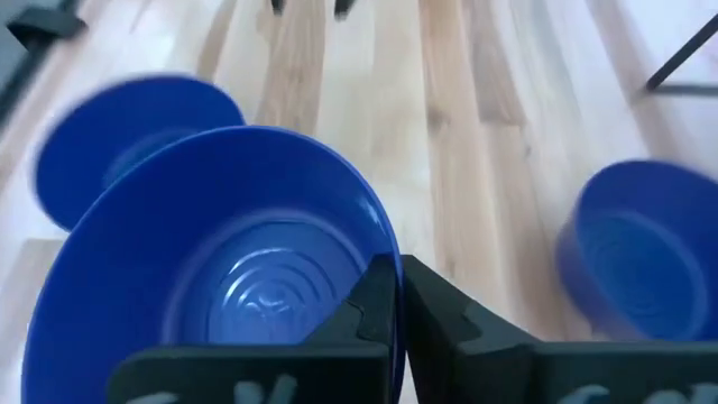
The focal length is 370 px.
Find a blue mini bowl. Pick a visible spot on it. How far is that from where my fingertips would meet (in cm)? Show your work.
Where the fingertips would meet: pixel (396, 265), depth ~ 10.9 cm
Blue mini bowl: pixel (153, 110), depth ~ 24.7 cm
Ahead = object depth - fingertip depth = 24.7 - 10.9 = 13.8 cm
Right of the fingertips ~ -15.3 cm
Down from the fingertips ~ -8.2 cm
Total distance = sqrt(ahead**2 + right**2 + down**2) = sqrt(13.8**2 + (-15.3)**2 + (-8.2)**2) = 22.2 cm
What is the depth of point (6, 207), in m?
0.235
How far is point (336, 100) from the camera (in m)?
0.290
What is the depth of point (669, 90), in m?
0.310
